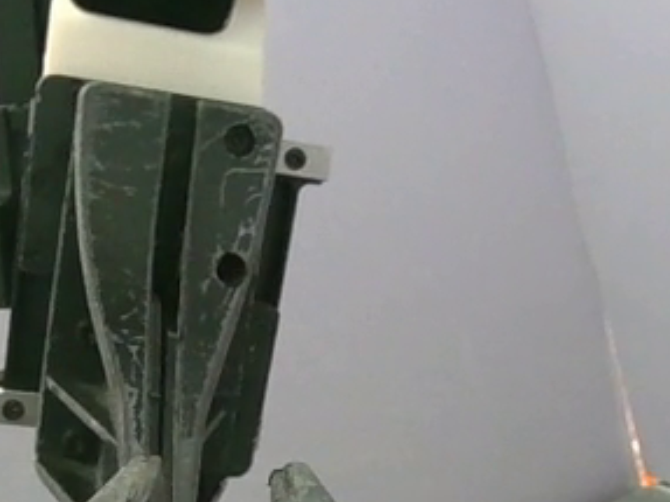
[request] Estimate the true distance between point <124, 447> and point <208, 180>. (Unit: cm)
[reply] around 7.0 cm
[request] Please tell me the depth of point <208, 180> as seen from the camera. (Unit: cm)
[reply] around 22.3 cm
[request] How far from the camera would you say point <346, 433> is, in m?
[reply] around 0.850 m
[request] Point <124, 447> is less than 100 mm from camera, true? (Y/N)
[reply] N
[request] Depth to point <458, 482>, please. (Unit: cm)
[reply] around 90.1 cm
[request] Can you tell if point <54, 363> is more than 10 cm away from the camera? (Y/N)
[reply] Y
